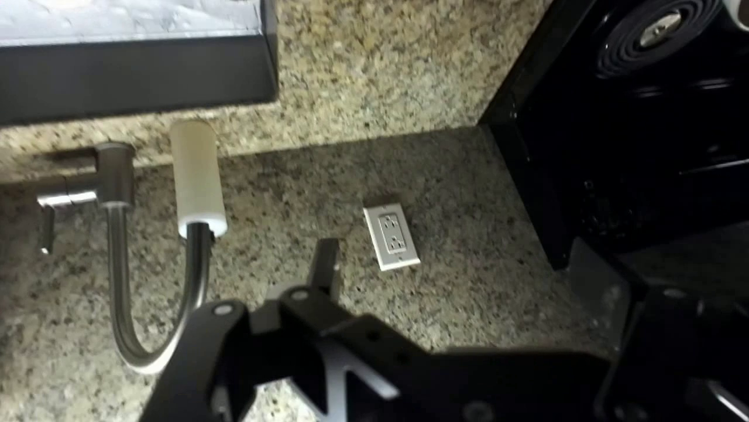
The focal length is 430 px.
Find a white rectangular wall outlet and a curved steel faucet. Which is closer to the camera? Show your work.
White rectangular wall outlet: at (388, 230), depth ≈ 73.4 cm
Curved steel faucet: at (105, 186), depth ≈ 61.0 cm
Comparison: 61.0 < 73.4
Answer: curved steel faucet
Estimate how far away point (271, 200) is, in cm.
72.5
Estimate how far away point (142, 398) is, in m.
0.562
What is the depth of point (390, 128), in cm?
80.8
